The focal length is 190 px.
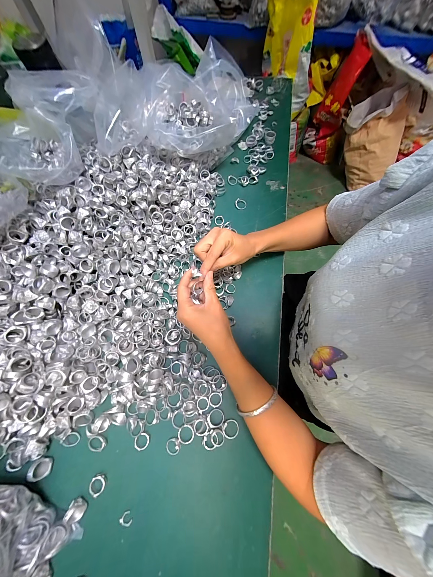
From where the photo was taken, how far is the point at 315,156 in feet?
4.930

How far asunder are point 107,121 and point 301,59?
49.02 inches

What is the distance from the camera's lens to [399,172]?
0.707 feet

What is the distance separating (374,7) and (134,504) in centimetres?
220.9

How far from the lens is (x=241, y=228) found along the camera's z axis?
43.9 cm

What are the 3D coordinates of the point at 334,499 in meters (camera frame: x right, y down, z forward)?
(0.125, 0.224, 0.207)

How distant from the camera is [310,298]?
0.280m

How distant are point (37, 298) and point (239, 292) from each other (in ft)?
1.132

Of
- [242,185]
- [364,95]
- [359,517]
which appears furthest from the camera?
[364,95]

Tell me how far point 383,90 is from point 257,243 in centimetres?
156.5

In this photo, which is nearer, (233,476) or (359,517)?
(359,517)

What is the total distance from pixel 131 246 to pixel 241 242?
0.240 meters

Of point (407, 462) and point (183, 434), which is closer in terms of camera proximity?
point (407, 462)

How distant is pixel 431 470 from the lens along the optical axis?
0.149 meters

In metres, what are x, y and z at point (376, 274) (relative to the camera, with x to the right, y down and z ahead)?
(0.172, -0.015, 0.210)

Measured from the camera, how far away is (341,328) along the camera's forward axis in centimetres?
22.2

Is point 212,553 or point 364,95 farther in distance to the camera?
point 364,95

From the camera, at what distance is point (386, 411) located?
16.9 centimetres

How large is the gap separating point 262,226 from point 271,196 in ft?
0.298

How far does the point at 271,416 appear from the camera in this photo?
0.261 meters

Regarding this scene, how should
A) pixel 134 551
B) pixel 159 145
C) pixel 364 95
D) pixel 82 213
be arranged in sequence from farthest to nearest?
pixel 364 95
pixel 159 145
pixel 82 213
pixel 134 551

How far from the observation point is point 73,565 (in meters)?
0.254

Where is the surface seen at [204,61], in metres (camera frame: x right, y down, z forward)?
(-0.025, -0.492, 0.421)
